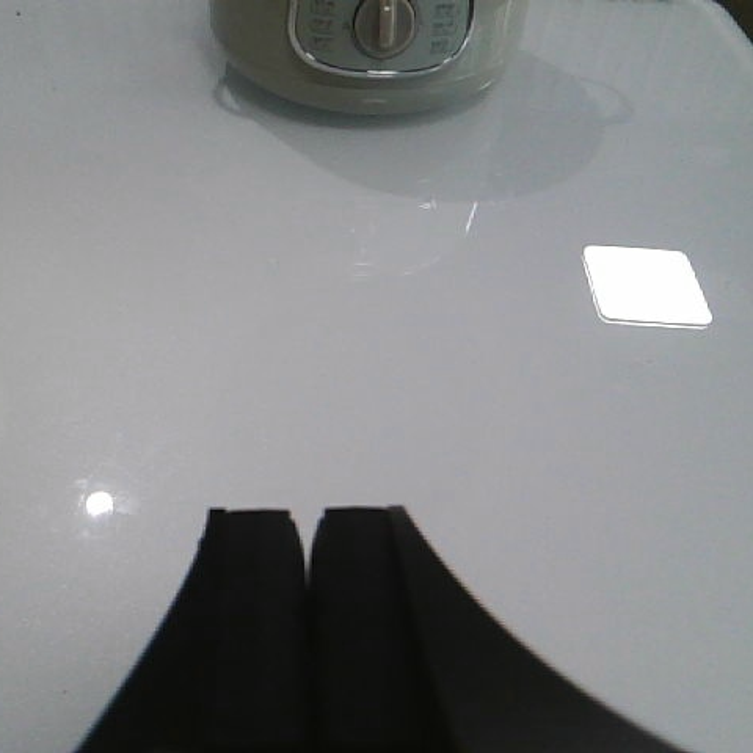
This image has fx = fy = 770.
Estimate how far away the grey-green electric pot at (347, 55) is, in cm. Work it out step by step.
Physical size ≈ 20.4 cm
Edge pixels: (229, 57), (509, 57)
Size in the image = 509 − 229 = 280 px
Distance from the camera = focal length × physical size / size in the image = 770 × 20.4 / 280 = 56.1 cm
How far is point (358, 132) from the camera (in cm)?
57.5
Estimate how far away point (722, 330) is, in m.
0.442
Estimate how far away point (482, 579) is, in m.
0.330
